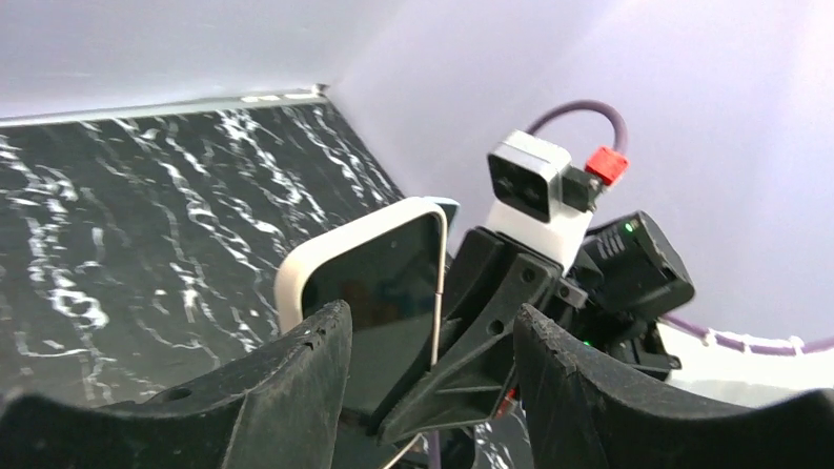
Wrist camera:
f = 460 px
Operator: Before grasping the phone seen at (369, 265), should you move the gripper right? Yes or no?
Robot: No
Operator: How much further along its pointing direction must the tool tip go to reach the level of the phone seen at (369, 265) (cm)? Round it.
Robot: 2 centimetres in the pointing direction.
